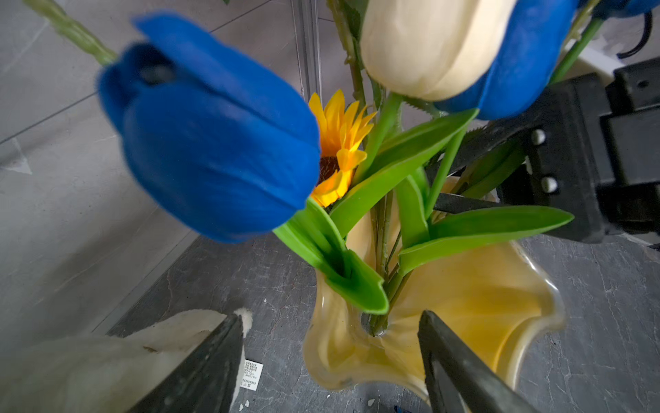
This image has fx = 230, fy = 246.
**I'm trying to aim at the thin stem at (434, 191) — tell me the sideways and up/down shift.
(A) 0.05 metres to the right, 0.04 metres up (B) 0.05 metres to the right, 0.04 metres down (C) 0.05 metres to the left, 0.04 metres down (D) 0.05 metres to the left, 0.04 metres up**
(A) 0.05 metres to the right, 0.04 metres up

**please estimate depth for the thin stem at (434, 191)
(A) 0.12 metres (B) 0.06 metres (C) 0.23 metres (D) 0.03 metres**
(A) 0.12 metres

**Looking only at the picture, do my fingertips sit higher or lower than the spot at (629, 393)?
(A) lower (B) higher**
(B) higher

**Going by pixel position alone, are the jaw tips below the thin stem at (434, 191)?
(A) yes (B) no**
(A) yes

